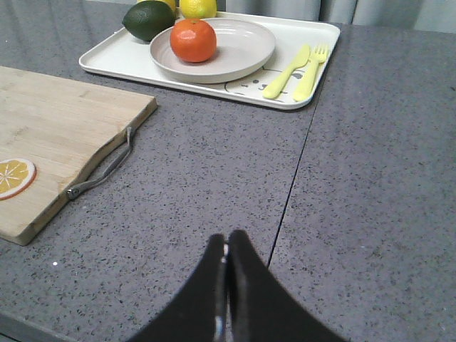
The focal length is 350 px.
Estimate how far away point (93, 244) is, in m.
0.324
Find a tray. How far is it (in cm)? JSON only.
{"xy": [121, 56], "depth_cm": 58.7}
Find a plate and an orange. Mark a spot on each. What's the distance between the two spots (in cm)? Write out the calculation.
Plate: at (246, 44), depth ~ 59.6 cm
Orange: at (192, 38), depth ~ 51.4 cm
Gap across the image ~ 8.5 cm
Depth gap = 59.6 - 51.4 = 8.2 cm
Total distance = sqrt(gap across the image**2 + depth gap**2) = sqrt(8.5**2 + 8.2**2) = 11.8 cm
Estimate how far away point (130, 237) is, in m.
0.328
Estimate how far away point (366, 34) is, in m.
0.615
